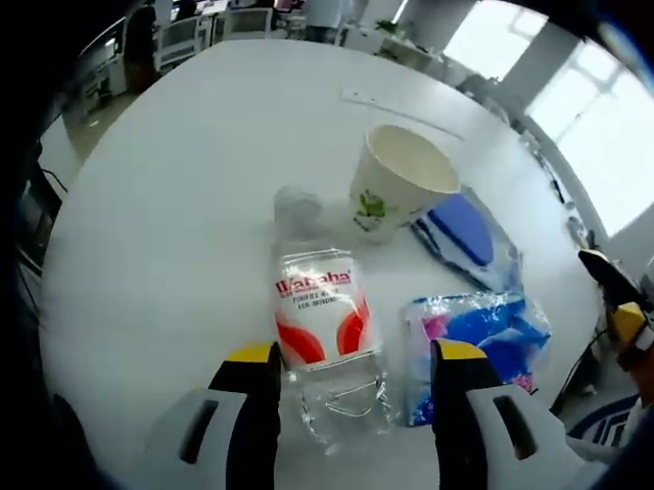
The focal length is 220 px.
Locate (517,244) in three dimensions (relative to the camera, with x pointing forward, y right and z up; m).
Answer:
(0.276, 0.277, 0.013)

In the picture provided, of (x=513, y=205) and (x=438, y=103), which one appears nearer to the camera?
(x=513, y=205)

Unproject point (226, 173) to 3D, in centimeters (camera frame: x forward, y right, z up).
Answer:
(17.7, -11.8, 7.7)

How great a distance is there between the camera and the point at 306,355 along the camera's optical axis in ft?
0.289

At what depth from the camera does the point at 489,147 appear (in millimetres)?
445

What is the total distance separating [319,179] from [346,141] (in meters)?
0.083

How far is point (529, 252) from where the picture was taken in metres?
0.283

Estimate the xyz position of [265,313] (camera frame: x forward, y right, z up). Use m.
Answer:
(0.138, -0.057, -0.042)

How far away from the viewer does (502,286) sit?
0.663 ft

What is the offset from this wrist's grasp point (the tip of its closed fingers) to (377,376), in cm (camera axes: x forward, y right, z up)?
(1.5, 2.4, -4.0)

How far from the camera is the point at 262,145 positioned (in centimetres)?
20.5

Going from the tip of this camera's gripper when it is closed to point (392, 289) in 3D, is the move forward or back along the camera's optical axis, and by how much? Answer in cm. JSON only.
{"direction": "forward", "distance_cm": 5.1}

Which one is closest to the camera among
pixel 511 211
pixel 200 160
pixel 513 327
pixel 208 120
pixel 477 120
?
pixel 513 327

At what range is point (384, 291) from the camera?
17.2 centimetres

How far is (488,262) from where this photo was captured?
0.219m

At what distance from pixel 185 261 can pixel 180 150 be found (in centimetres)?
14.6

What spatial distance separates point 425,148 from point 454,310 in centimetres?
13.3

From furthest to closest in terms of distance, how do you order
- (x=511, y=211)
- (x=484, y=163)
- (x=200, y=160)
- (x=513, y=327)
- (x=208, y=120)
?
1. (x=484, y=163)
2. (x=511, y=211)
3. (x=208, y=120)
4. (x=200, y=160)
5. (x=513, y=327)

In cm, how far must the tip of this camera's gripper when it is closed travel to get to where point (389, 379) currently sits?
5.8

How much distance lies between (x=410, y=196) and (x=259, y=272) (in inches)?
4.56

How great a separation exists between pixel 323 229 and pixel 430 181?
9.6 cm

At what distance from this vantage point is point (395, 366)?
0.482 ft

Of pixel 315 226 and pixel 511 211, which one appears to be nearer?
pixel 315 226

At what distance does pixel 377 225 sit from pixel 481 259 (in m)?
0.142

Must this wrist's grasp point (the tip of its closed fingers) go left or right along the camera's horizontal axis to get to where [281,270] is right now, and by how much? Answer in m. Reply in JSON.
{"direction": "left", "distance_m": 0.031}

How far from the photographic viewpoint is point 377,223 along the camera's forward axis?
15.8cm

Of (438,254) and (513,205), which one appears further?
(513,205)
